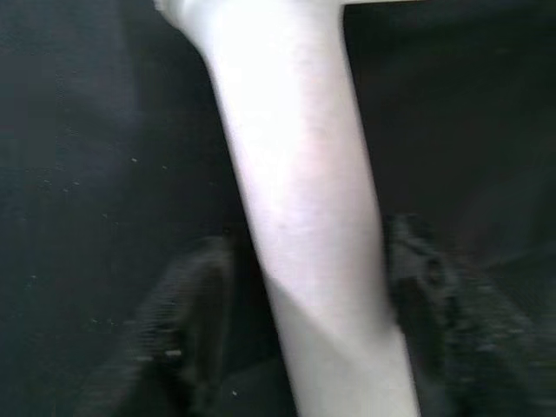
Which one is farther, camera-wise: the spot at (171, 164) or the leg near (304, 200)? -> The spot at (171, 164)
